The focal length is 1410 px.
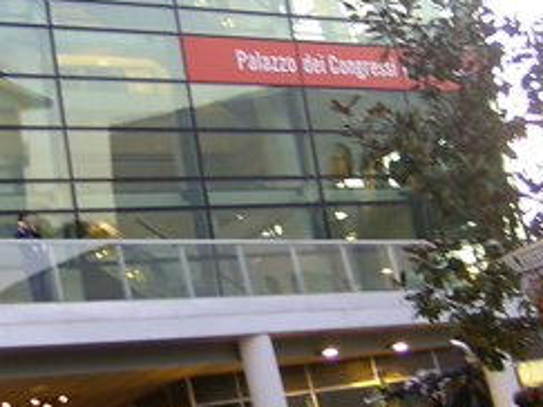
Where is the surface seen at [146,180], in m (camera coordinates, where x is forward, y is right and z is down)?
(27.15, -2.40, -0.45)

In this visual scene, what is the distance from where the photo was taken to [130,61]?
27.8 m

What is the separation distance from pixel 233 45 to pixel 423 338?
742 centimetres

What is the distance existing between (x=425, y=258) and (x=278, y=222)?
33.8 ft

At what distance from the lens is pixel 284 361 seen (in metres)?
24.8

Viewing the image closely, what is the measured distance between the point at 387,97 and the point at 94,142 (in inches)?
299

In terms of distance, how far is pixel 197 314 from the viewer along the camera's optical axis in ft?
71.9

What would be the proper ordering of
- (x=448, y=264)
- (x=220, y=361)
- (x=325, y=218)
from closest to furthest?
(x=448, y=264), (x=220, y=361), (x=325, y=218)

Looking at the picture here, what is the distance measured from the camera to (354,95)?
30.9 metres

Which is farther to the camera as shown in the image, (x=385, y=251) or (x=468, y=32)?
(x=385, y=251)

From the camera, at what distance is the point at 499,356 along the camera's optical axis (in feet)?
58.5

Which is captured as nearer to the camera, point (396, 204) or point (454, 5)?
point (454, 5)

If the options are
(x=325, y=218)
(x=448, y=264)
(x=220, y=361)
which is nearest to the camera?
(x=448, y=264)

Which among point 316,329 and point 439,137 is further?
point 316,329

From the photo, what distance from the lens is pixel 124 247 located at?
2129 centimetres

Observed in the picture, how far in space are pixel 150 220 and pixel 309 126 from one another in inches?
188

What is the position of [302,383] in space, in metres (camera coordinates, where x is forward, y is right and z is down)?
(25.58, 0.54, 3.19)

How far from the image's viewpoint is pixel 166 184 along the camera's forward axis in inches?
1079

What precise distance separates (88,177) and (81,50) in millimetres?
2669

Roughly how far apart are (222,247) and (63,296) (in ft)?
10.8

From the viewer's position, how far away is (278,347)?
2377cm

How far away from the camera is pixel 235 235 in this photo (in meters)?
28.0

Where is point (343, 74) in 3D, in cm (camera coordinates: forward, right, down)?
(3096, 156, -280)
